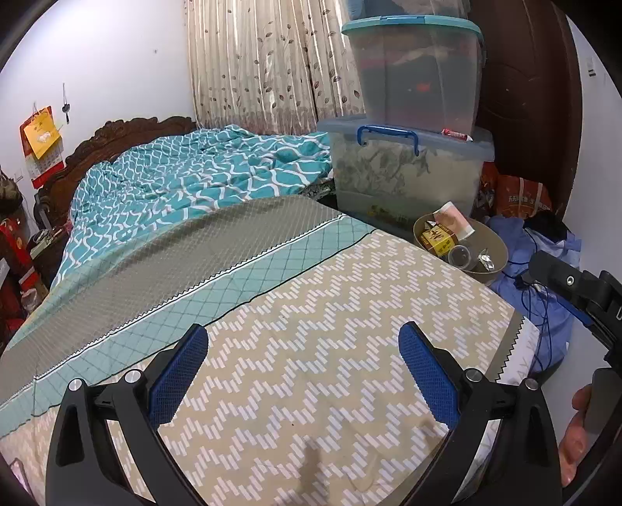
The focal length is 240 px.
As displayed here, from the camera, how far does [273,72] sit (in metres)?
1.209

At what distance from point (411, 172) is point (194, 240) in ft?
1.686

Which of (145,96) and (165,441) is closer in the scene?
(165,441)

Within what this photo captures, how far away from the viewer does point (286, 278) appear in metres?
0.346

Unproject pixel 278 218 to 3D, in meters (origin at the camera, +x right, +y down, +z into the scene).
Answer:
(-0.055, -0.095, 0.509)

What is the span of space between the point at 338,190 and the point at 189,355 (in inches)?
26.77

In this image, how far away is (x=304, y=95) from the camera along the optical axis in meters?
1.203

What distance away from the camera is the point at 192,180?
90.6cm

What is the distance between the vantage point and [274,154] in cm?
90.4

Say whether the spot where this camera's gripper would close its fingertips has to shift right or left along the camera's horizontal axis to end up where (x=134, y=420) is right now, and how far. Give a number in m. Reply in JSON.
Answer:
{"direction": "left", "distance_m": 0.047}

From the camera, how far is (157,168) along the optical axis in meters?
1.392

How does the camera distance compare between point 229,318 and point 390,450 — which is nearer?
point 390,450

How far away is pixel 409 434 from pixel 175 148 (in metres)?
2.194

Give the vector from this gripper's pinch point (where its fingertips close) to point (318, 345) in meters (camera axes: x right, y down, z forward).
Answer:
(0.015, 0.056, 0.119)

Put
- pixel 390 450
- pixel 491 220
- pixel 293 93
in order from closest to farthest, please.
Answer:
pixel 390 450 → pixel 491 220 → pixel 293 93

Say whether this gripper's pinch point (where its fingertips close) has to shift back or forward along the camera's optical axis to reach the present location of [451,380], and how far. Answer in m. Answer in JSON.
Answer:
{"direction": "back", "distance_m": 0.068}

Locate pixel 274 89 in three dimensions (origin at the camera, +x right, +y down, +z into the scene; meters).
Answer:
(-0.206, -1.173, 1.306)

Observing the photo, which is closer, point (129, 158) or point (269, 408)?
point (269, 408)

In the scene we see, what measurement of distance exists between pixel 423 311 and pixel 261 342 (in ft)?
0.657

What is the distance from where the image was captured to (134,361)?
0.236m

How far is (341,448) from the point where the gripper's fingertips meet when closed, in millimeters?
133

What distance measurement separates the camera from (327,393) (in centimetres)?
20.4

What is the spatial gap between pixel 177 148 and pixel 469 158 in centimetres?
203.3

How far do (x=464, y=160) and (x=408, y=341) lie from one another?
0.488 m

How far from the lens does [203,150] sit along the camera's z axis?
1.539 meters

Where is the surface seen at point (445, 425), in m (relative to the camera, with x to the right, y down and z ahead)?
(0.130, 0.151, 0.154)

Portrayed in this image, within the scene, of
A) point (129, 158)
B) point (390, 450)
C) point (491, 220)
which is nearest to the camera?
point (390, 450)
